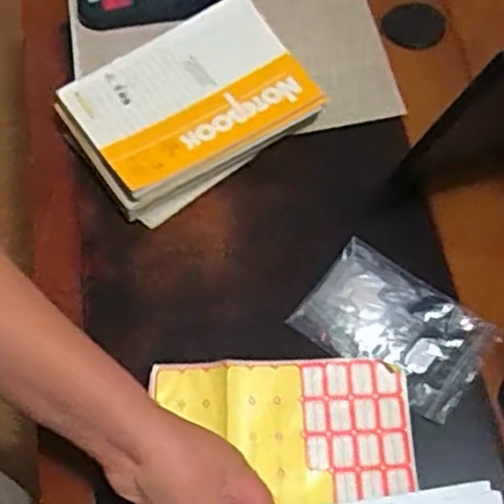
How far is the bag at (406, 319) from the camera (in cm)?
57.7
